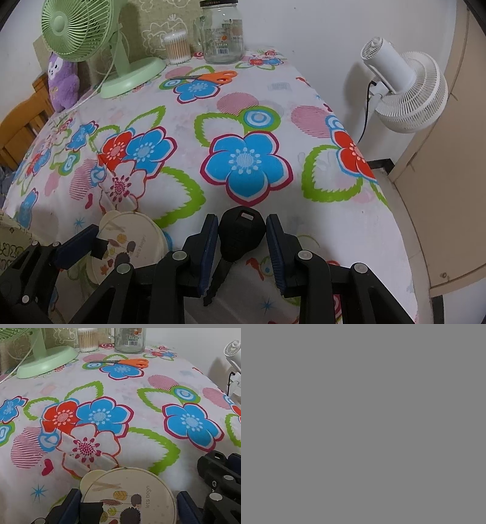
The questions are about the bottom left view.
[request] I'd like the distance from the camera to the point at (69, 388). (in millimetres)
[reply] 236 millimetres.
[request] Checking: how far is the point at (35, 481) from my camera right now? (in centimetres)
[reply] 12.2 centimetres.
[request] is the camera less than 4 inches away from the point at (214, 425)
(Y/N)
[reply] N.
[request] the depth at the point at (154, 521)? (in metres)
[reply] 0.090 metres.
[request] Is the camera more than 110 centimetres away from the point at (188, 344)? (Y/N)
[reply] N.
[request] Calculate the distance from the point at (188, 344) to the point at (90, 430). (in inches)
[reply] 21.4 inches.
